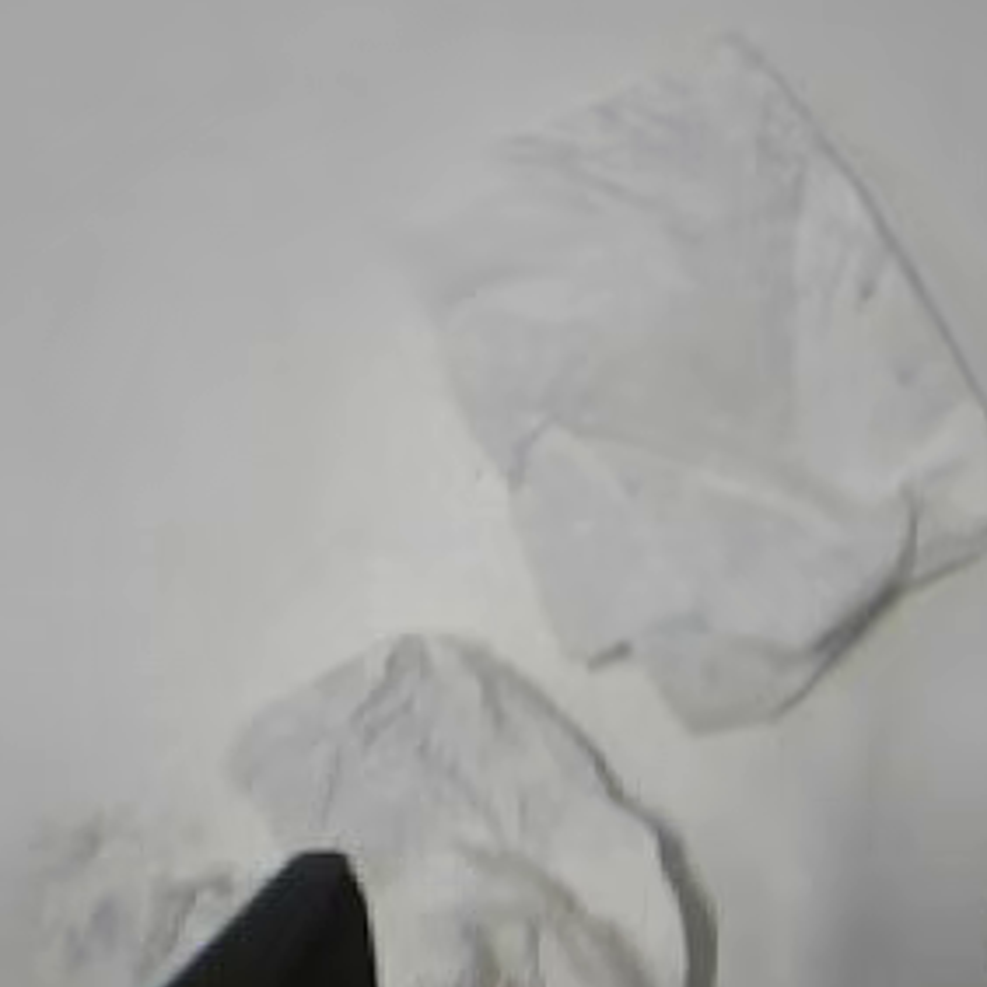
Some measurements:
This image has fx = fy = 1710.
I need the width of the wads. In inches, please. 2.8 inches
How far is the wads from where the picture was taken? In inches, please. 10.2 inches
